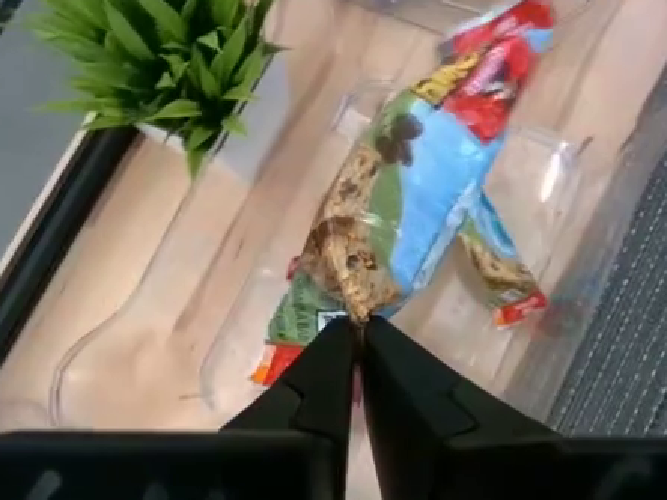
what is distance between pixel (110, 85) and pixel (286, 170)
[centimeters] Best guess: 12.0 centimeters.
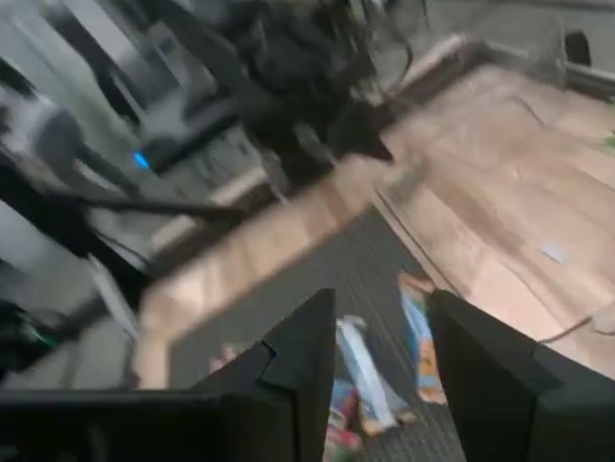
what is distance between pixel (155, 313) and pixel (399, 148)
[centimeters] Best guess: 48.1 centimeters.
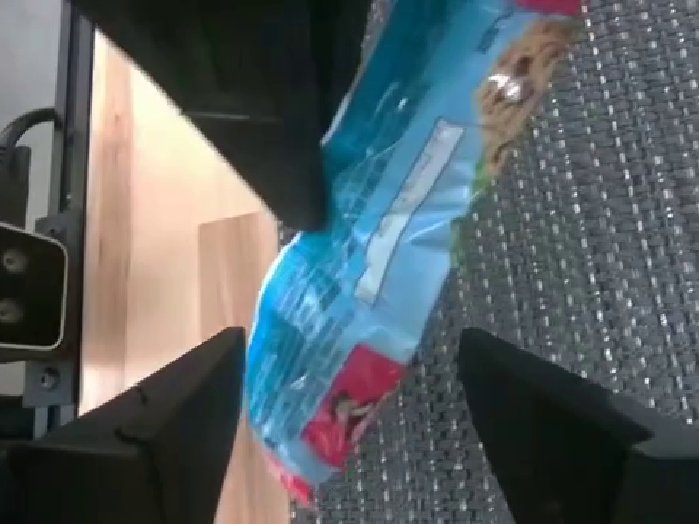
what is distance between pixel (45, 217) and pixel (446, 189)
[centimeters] Best guess: 16.9 centimeters.
